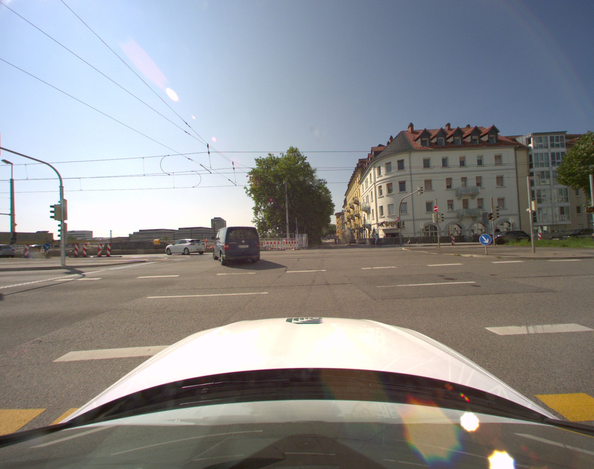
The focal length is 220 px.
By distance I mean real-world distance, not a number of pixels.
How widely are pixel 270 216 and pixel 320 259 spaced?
80.4 feet

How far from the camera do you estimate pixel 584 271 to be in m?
7.57

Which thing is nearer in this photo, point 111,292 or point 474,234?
point 111,292

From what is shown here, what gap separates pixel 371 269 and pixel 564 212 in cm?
4505

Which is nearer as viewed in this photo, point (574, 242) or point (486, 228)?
point (574, 242)

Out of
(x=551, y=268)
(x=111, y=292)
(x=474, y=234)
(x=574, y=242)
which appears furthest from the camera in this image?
(x=474, y=234)

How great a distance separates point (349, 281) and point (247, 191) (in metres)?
31.1

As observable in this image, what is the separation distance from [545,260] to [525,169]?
36.1m

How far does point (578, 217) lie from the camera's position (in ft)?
113

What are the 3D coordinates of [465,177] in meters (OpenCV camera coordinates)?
(25.63, -8.57, 34.64)

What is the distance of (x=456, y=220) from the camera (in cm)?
3434

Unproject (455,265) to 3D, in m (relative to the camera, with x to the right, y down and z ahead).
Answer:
(6.36, 1.32, 9.19)

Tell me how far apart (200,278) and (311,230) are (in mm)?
28029

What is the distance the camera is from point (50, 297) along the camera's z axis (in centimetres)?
598

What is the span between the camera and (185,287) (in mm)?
6568

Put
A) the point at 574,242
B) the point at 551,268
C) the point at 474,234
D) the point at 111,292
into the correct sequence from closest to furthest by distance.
the point at 111,292 < the point at 551,268 < the point at 574,242 < the point at 474,234

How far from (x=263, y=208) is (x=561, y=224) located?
4783cm

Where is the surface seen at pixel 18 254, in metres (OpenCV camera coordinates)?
(-29.25, 2.15, 22.99)

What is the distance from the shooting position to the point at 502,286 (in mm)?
5845

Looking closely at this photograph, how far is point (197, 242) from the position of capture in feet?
64.8

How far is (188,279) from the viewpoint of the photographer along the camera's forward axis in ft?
25.9

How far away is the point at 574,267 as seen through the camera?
8.17 meters

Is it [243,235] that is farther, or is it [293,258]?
[293,258]
